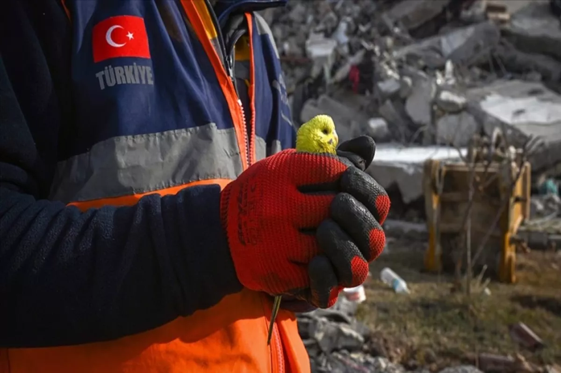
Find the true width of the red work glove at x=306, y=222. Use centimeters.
11.8
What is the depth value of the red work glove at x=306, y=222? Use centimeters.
65.7
